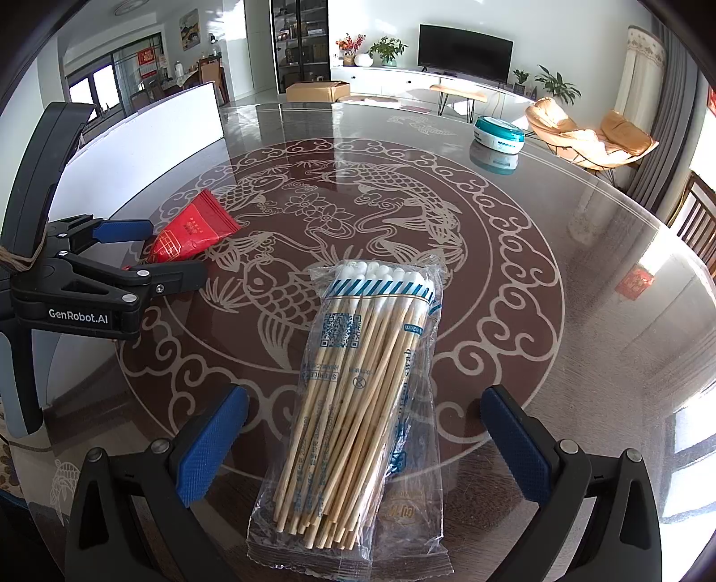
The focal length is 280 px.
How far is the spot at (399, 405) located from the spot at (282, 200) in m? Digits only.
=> 0.186
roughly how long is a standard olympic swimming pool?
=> 50 metres
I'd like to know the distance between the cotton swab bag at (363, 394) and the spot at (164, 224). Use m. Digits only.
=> 0.242
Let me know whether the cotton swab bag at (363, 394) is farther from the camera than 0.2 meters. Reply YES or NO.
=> NO
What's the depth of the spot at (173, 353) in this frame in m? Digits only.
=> 0.128
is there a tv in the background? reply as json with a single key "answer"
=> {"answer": "yes"}
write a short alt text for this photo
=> two robot grippers at a round patterned table with a pack of cotton swabs and a red packet on it.
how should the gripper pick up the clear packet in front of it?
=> gently, around the middle
